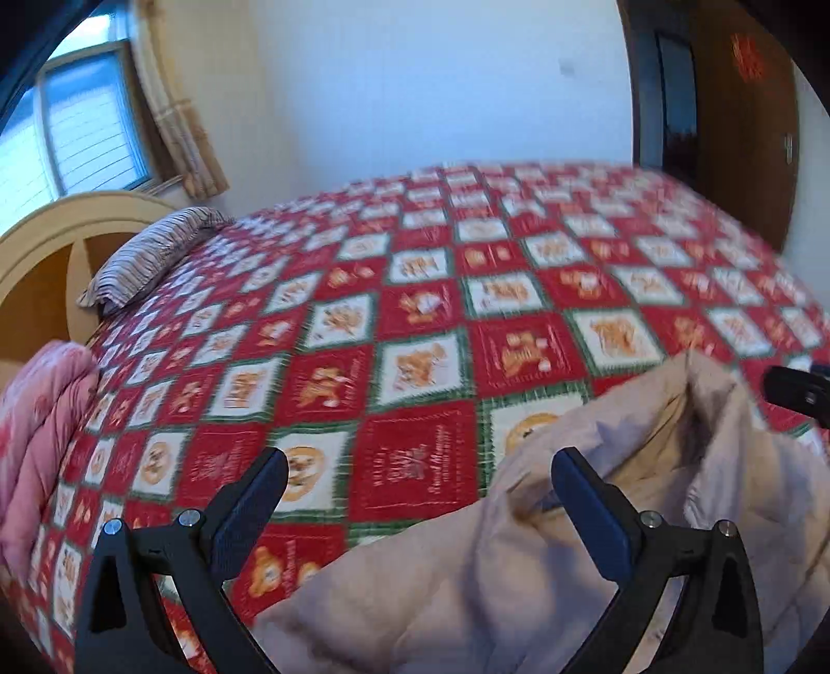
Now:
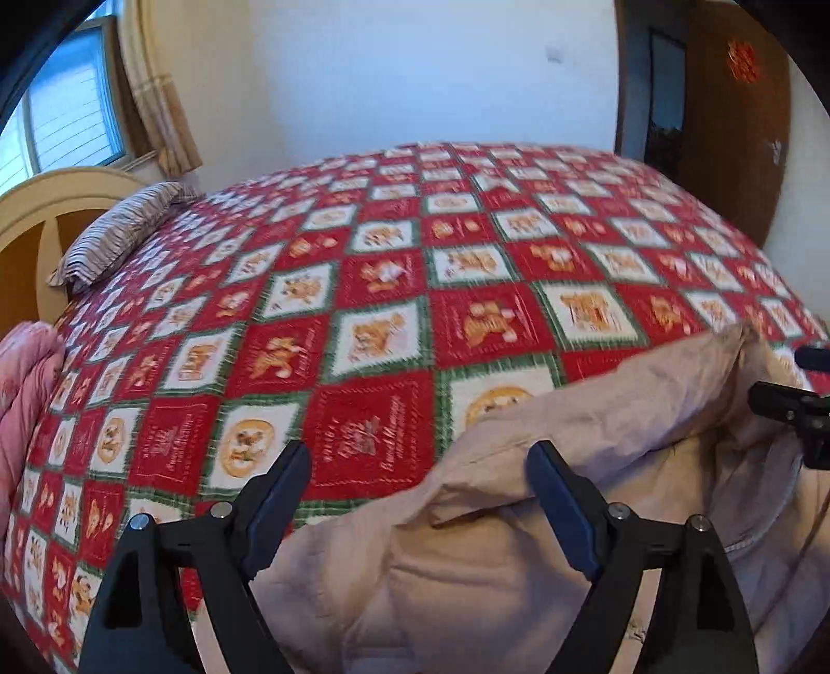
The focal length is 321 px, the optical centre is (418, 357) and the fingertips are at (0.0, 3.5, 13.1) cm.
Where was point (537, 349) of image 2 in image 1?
[570, 377]
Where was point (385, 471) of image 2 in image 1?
[433, 494]
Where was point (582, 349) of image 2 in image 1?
[611, 375]
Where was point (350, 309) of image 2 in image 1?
[392, 340]
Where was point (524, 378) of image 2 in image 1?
[558, 405]
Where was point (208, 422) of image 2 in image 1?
[258, 448]
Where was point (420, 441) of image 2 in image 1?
[464, 467]
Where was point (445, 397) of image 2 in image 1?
[487, 425]
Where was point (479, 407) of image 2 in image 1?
[518, 434]
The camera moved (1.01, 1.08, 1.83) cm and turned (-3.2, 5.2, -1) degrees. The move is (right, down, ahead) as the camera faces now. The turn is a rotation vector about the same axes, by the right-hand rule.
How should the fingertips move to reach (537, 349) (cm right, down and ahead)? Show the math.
In image 1: (570, 377)
Lens distortion: too large to triangulate
Depth ≈ 23.7 cm
Right of the camera ≈ 9.3 cm
Down from the camera ≈ -0.7 cm
Offset = (right, down, depth) − fingertips = (9.3, -0.7, 23.7) − (0.0, 3.5, 13.1) = (9.3, -4.2, 10.6) cm
Between the fingers? no
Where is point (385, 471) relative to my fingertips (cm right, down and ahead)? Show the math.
In image 1: (433, 494)
Lens distortion: too large to triangulate
Depth ≈ 19.3 cm
Right of the camera ≈ -2.0 cm
Down from the camera ≈ 7.2 cm
Offset = (right, down, depth) − fingertips = (-2.0, 7.2, 19.3) − (0.0, 3.5, 13.1) = (-2.0, 3.7, 6.2) cm
Between the fingers? no
